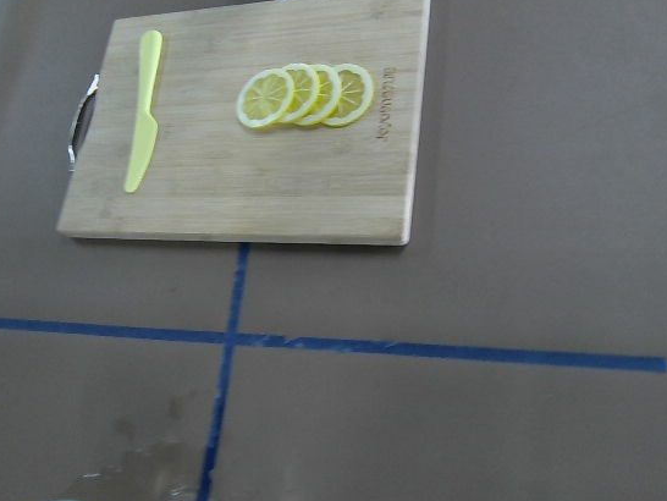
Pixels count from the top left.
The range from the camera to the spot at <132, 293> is 20.1 inches.
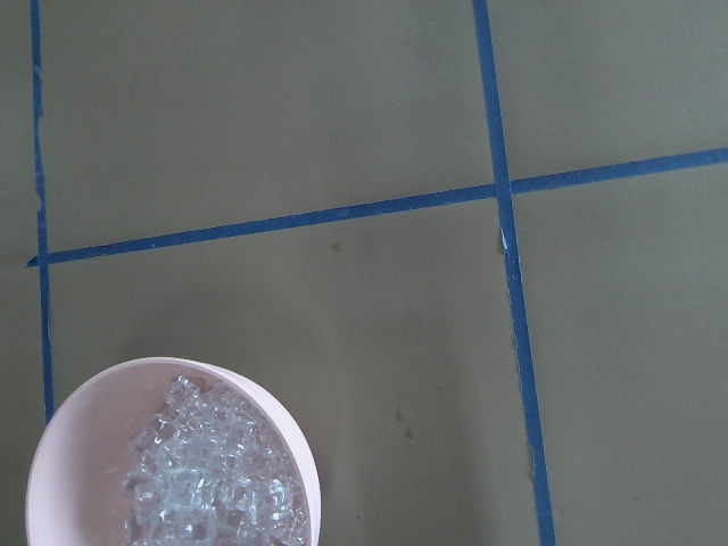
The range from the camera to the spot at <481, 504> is 14.8 inches.
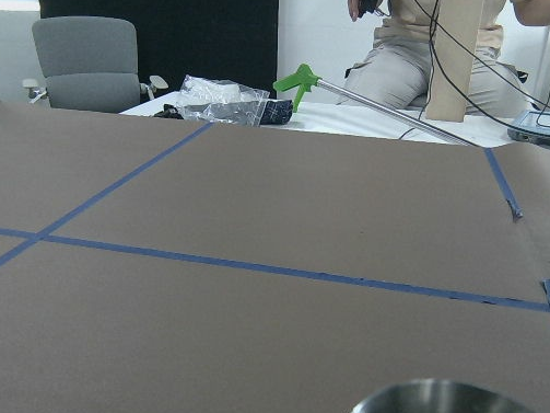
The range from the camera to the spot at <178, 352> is 11.7 inches.
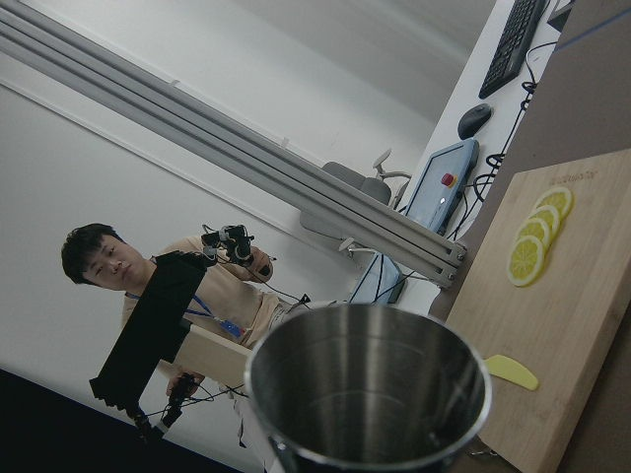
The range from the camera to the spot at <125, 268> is 60.4 inches.
